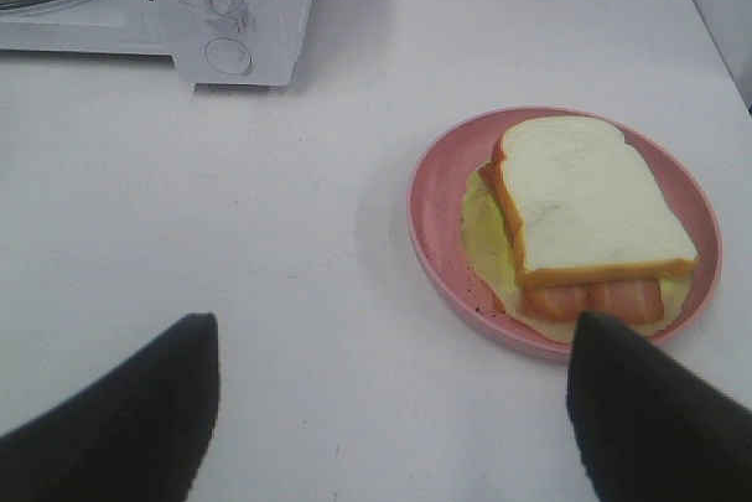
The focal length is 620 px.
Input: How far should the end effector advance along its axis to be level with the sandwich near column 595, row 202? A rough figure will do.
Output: Something like 260 millimetres.
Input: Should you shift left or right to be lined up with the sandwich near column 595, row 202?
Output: It's right for the sandwich near column 595, row 202.
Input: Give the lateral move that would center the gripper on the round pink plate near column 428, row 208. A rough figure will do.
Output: Should be 29 millimetres right.
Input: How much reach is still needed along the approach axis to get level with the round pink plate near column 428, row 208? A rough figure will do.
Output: 302 millimetres or so.
